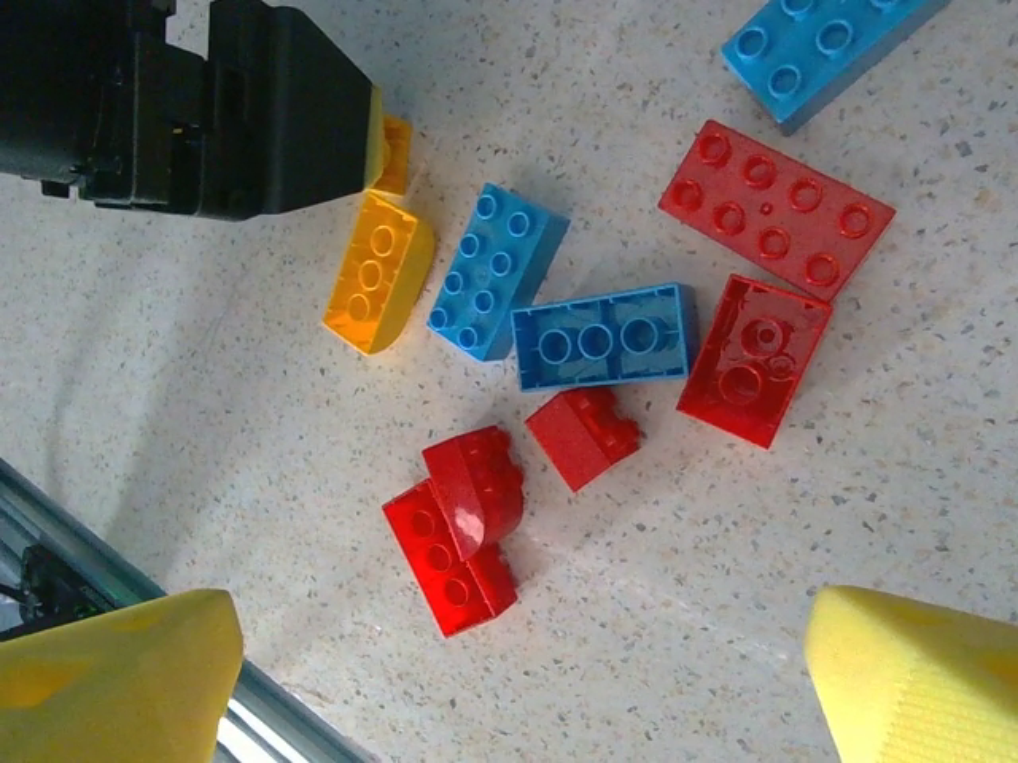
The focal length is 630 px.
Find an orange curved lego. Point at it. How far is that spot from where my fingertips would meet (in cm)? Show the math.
Where the fingertips would meet: at (520, 619), depth ≈ 9.3 cm
Orange curved lego: at (377, 271), depth ≈ 27.5 cm
Ahead = object depth - fingertip depth = 27.5 - 9.3 = 18.2 cm
Right of the fingertips ≈ -6.0 cm
Down from the fingertips ≈ -8.6 cm
Straight-line distance = √(ahead² + right² + down²) = √(18.2² + (-6.0)² + (-8.6)²) = 21.0 cm
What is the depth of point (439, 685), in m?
0.302
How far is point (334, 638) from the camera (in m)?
0.335
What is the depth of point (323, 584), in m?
0.335
